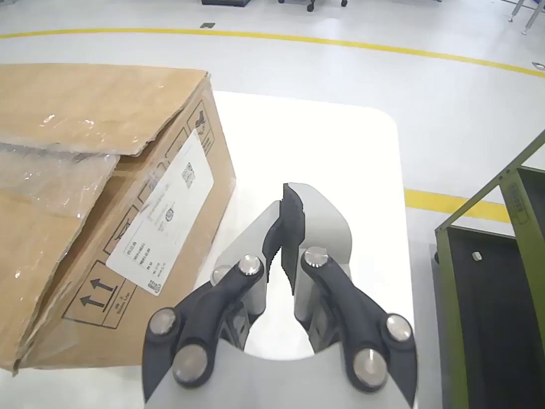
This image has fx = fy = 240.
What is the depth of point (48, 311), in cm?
11.1
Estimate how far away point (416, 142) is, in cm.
124.9
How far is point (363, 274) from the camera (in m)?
0.28
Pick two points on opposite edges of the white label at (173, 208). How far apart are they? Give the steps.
Real span ≈ 12.8 cm
Edge pixels: (130, 280), (205, 156)
Apparent span = √((205 - 130)² + (280 - 156)²) = 145 px
